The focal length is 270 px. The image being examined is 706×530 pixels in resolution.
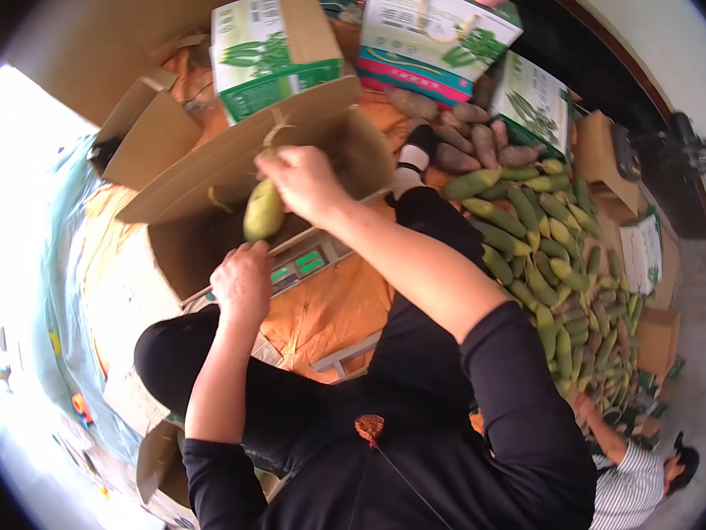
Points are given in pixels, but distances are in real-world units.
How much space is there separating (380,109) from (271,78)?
1.261 feet

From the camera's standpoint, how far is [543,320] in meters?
0.683

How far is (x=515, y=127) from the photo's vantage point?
0.646 meters

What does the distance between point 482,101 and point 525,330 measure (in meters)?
0.863

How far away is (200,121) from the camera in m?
0.655

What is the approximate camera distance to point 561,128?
629 millimetres

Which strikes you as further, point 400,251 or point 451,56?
point 451,56

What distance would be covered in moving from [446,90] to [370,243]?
2.136 feet

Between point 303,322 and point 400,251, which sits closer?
point 400,251

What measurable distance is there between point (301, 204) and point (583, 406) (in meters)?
1.311

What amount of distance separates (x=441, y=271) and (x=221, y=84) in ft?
1.753

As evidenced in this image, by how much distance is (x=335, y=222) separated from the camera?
0.849 ft

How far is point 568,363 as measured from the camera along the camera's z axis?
0.709m

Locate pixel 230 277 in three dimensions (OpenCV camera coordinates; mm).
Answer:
(-153, 15, 313)

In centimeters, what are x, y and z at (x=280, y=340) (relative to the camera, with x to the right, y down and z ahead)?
(-20.6, 21.2, 72.6)

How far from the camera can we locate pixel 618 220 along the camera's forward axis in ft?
2.687

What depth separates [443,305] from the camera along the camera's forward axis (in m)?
0.250

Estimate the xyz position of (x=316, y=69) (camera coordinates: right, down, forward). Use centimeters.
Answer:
(-8.1, -39.7, 44.5)

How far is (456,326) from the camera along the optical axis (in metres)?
0.250

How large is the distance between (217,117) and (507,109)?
0.945 meters
